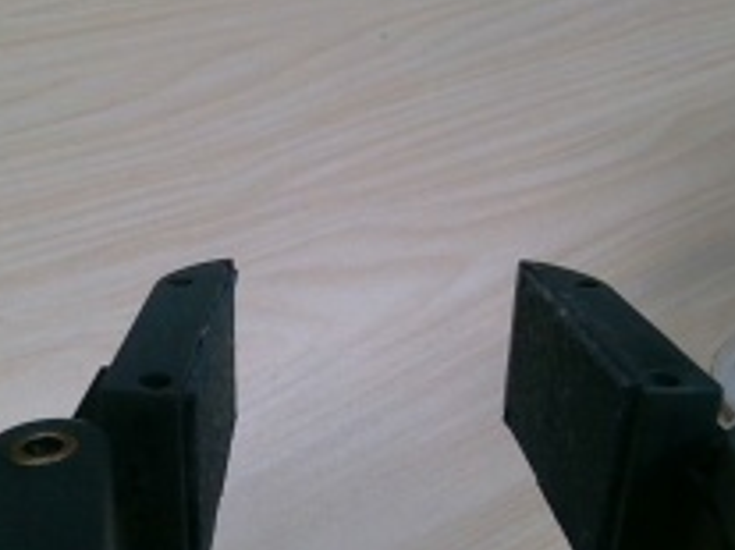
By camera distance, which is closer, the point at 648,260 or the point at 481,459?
the point at 481,459

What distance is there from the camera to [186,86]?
29.9cm

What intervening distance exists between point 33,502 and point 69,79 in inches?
10.06

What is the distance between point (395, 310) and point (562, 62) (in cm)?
17.8

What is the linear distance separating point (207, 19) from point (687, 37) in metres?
0.239

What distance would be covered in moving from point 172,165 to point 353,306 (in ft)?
0.276

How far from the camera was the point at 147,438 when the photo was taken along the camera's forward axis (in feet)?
0.253

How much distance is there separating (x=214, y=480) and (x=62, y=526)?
0.095ft

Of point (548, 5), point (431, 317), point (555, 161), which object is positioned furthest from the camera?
point (548, 5)

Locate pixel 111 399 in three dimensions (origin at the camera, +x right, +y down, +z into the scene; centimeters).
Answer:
(-2.6, 1.3, 7.6)

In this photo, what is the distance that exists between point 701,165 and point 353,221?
15.9cm

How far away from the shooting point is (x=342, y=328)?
0.776ft

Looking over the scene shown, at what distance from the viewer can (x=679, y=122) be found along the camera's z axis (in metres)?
0.350

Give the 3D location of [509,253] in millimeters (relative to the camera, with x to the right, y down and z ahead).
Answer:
(49, -7, 273)

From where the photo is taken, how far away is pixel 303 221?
0.862 feet

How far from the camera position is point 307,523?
0.193m

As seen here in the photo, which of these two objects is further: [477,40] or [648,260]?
[477,40]

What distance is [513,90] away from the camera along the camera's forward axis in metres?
0.339

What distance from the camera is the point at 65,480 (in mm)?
67

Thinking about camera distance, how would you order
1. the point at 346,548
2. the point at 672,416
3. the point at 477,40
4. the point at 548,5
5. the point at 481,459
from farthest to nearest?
the point at 548,5 > the point at 477,40 > the point at 481,459 > the point at 346,548 > the point at 672,416

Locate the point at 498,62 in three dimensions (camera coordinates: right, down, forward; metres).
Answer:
(0.057, -0.094, 0.353)

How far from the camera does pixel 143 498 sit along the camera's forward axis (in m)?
0.079

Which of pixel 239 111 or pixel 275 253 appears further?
pixel 239 111
